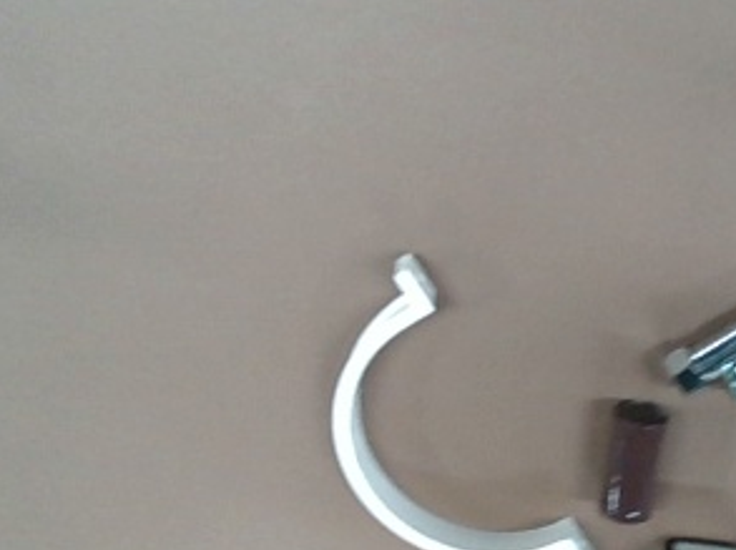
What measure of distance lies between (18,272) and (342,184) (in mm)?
183

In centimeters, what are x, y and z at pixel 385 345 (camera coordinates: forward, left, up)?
(52.2, -1.0, -3.8)

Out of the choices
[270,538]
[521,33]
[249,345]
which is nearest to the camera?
[521,33]

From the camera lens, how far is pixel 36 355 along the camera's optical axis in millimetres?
566

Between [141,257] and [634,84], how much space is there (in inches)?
10.45

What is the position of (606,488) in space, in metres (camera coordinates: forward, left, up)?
(0.501, -0.127, -0.114)

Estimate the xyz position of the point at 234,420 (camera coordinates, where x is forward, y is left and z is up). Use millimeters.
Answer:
(554, 73, -82)

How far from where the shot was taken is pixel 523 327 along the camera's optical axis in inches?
19.82

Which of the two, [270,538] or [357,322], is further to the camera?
[270,538]

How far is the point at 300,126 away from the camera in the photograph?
49.5 cm

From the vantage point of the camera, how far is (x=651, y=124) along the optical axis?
45.9cm

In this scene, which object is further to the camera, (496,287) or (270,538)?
(270,538)

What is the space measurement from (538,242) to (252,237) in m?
0.146

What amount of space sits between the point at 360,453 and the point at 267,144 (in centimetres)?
16.8

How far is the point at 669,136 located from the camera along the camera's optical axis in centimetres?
46.0

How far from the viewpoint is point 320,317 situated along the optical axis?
1.722 feet

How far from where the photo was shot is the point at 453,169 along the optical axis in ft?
1.595

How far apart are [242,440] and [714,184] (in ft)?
0.955

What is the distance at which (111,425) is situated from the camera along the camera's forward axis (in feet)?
1.873

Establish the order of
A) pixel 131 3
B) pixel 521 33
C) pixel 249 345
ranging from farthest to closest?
pixel 249 345 > pixel 131 3 > pixel 521 33

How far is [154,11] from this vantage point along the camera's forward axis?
0.493 metres

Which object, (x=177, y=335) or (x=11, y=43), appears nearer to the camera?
(x=11, y=43)

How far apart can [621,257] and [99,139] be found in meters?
0.266
